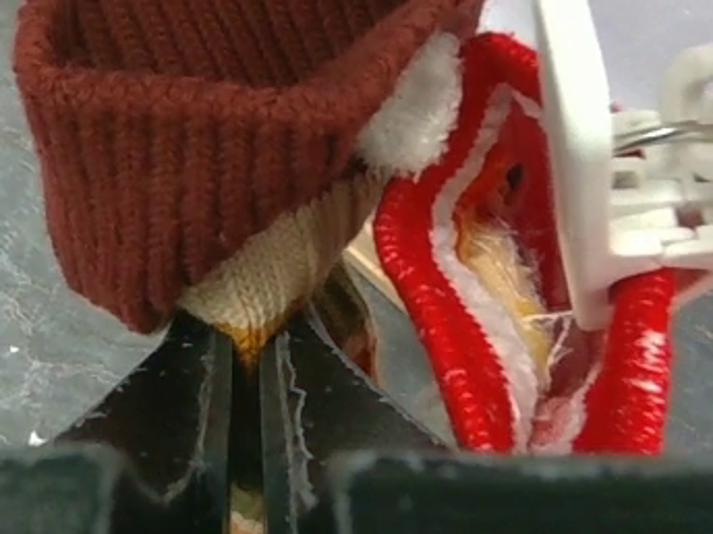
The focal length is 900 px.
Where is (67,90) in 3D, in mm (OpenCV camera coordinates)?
(-29, -18, 86)

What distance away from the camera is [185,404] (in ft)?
0.291

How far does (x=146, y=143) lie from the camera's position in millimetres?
88

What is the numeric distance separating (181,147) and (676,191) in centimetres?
5.6

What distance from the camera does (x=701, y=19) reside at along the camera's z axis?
495 millimetres

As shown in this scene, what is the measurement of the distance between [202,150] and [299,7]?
0.027m

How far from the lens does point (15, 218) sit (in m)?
0.447

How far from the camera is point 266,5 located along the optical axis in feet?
0.340

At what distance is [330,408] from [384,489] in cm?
5.5

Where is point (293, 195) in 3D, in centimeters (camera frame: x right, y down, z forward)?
(-0.7, -0.7, 9.2)

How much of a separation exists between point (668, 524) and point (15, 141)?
0.477 m

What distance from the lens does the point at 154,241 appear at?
95 mm

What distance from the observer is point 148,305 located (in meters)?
0.104

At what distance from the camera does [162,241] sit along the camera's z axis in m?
0.095

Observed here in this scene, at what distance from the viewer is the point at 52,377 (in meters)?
0.420

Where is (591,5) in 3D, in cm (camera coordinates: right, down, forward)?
(13.7, -15.4, 53.0)
